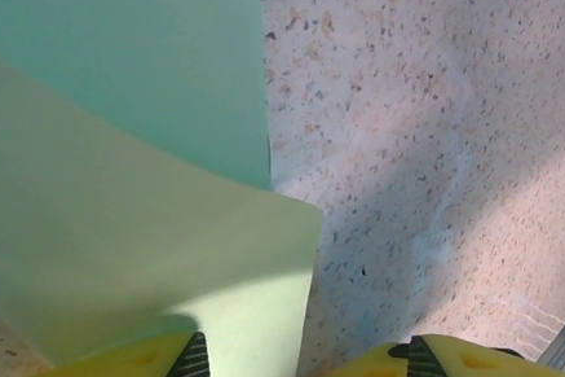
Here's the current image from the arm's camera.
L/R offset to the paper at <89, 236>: 3 centimetres to the left
